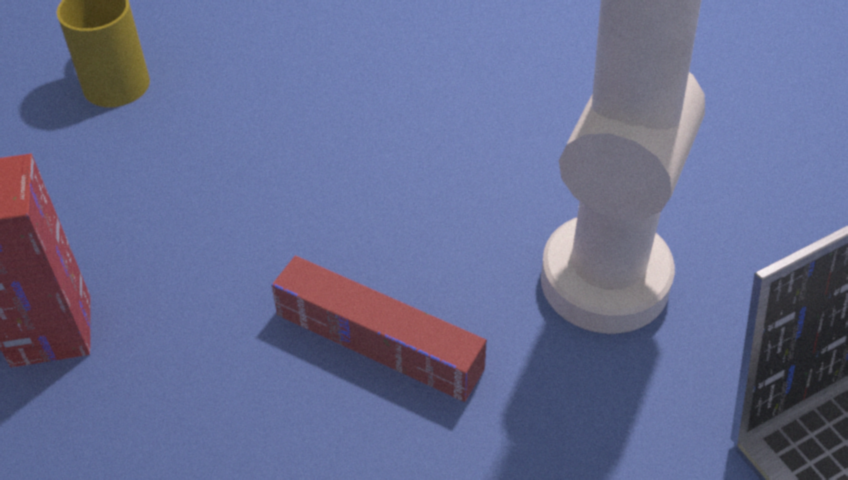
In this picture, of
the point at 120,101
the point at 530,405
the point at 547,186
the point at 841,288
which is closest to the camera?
the point at 841,288

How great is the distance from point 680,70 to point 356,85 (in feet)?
1.584

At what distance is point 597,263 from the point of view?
0.931m

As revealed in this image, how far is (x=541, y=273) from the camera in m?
0.995

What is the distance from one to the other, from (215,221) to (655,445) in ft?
1.525

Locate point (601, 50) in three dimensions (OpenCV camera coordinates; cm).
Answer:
(12.7, -13.6, 77.7)

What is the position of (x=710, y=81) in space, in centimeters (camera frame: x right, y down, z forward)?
(31.1, -17.2, 117.5)

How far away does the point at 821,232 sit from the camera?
3.405 feet

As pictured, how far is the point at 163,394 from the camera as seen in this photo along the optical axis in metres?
0.929

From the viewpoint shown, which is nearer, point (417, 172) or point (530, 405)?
point (530, 405)

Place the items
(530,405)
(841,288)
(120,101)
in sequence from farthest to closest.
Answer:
(120,101) → (530,405) → (841,288)

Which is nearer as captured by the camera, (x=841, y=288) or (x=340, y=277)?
(x=841, y=288)

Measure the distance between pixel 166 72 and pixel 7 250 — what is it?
0.408 metres

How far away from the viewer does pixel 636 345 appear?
957mm

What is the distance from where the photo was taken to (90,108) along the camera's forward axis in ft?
3.796

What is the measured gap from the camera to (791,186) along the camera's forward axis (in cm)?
107.6

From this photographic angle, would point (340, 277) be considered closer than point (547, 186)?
Yes

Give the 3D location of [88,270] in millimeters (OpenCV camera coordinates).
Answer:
(-315, 29, 1016)

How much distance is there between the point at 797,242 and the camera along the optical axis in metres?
1.030

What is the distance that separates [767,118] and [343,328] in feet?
1.698

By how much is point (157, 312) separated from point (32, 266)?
0.503 feet

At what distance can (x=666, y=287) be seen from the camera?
0.956m

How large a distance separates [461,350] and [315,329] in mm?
143
